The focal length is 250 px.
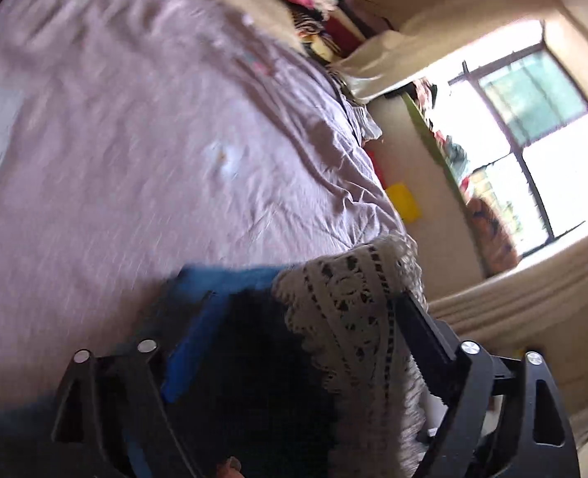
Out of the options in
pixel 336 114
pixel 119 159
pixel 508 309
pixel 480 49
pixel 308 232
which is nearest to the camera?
pixel 119 159

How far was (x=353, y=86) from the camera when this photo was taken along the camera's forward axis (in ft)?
4.55

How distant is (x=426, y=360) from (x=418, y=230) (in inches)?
63.74

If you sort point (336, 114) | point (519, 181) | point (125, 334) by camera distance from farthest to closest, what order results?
point (519, 181) > point (336, 114) > point (125, 334)

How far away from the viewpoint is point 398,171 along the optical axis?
1582mm

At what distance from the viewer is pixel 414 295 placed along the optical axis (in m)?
0.10

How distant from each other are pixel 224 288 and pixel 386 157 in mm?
1750

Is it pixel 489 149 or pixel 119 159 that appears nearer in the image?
pixel 119 159

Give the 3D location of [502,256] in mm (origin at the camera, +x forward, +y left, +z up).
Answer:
(1156, -1261, -120)

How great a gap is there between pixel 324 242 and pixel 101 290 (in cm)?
21.7

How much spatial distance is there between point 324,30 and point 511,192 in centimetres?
199.5

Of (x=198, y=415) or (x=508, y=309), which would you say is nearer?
(x=198, y=415)

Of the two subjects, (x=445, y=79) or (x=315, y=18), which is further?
(x=445, y=79)

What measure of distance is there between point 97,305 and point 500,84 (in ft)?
9.92

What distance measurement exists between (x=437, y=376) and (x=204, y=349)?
0.09 m

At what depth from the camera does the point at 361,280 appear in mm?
101

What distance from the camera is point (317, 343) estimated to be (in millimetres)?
112

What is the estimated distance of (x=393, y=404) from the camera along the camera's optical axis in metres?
0.09

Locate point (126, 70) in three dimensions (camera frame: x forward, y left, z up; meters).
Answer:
(0.139, 0.140, 0.135)

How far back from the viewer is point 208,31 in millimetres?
263

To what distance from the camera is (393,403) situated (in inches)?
3.69

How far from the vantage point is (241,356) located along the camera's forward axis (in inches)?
5.05

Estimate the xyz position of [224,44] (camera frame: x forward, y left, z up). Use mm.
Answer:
(274, 104, 274)
